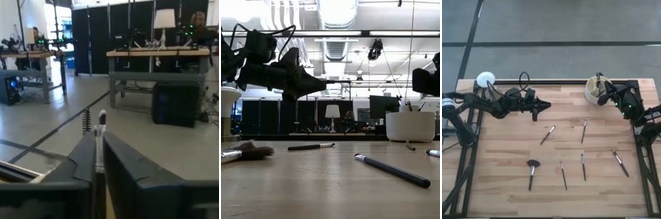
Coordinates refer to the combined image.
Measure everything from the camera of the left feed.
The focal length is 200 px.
[request] What's the distance to the surface at (17, 53) from the camera position? Reply in plain English.
[reply] 3.08m, roughly.
[request] distance from camera to the surface at (127, 73)? Reply in plain English.
[reply] It's roughly 2.84m from the lens.
[request] Determine whether the surface at (35, 15) is located at a distance greater than 5.6m from the camera. Yes or no?
[reply] No.
[request] Which is nearest the camera out of the surface at (159, 129) and the surface at (115, 185)? Reply in plain English.
[reply] the surface at (115, 185)
[request] What's the range from the camera to the surface at (91, 171)? Reply in plain English.
[reply] Depth: 0.06m.
[request] Could you estimate how far the surface at (137, 14) is from the camera? Reply in plain English.
[reply] Its depth is about 4.27m.
